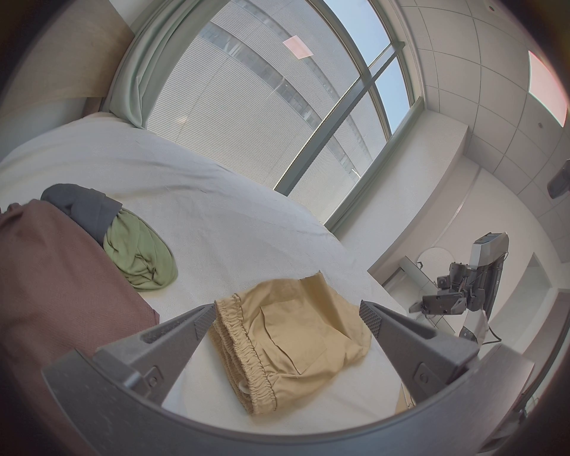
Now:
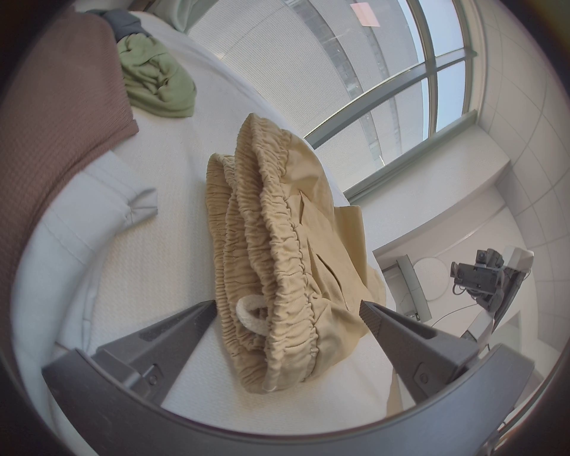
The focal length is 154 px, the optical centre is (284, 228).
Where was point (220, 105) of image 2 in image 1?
[191, 239]
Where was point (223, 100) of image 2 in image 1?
[192, 229]
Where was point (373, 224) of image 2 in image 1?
[364, 241]
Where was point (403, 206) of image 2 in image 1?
[385, 215]
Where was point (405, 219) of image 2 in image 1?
[391, 225]
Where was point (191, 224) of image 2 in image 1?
[207, 355]
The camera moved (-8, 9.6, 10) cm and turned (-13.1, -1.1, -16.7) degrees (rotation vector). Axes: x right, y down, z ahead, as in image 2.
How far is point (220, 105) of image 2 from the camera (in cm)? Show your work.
Same point in image 1: (191, 239)
Lens distortion: too large to triangulate
Depth by eye ~ 19.5 cm
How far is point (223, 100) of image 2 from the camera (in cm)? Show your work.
Same point in image 1: (192, 229)
Lens distortion: too large to triangulate
Depth by eye ~ 21.3 cm
